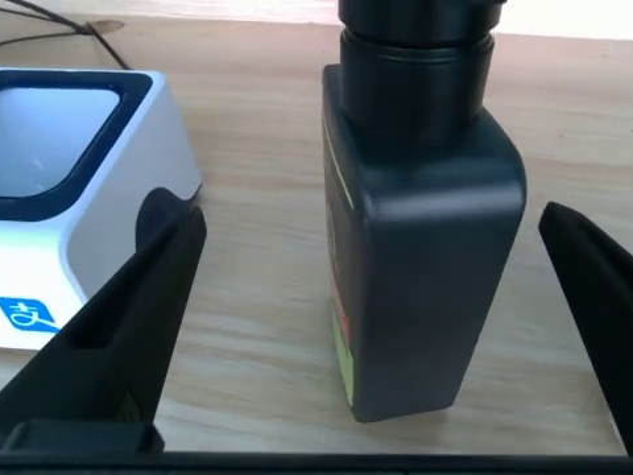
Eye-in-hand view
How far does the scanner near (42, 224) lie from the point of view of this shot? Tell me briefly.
Maybe 14.0 cm.
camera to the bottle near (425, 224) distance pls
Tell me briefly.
Approximately 7.7 cm.
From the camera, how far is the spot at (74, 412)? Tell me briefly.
Looks like 6.4 cm.
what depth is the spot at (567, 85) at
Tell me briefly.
Estimated at 30.8 cm.
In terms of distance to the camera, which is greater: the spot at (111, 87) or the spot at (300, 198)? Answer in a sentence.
It's the spot at (300, 198).
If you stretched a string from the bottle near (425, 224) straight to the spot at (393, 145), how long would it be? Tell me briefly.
Approximately 1.7 cm.
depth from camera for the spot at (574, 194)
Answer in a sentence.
I'd say 22.4 cm.
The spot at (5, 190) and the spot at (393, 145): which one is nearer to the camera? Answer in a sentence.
The spot at (393, 145) is closer.
